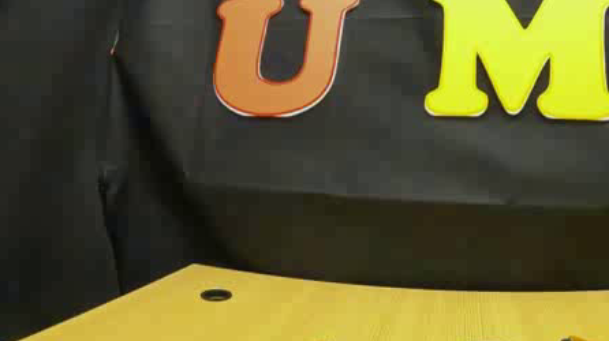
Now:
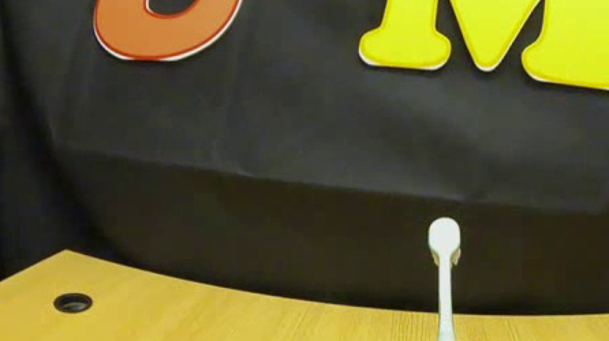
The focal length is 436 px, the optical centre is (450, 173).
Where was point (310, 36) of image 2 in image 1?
[387, 94]
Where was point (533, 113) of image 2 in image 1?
[548, 141]
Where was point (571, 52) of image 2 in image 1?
[572, 96]
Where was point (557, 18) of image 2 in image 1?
[560, 72]
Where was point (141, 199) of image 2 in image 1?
[264, 217]
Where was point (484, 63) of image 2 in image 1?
[511, 109]
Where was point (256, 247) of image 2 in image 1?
[357, 247]
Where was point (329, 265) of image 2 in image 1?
[412, 257]
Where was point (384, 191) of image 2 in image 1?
[447, 201]
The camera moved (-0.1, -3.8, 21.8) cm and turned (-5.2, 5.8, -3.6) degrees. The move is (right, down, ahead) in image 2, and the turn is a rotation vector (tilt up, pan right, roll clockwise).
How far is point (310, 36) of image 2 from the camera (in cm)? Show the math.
Same point in image 1: (387, 94)
Lens distortion: too large to triangulate
Estimated depth ~ 47.0 cm
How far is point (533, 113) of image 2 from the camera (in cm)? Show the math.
Same point in image 1: (548, 141)
Lens distortion: too large to triangulate
Estimated depth ~ 48.7 cm
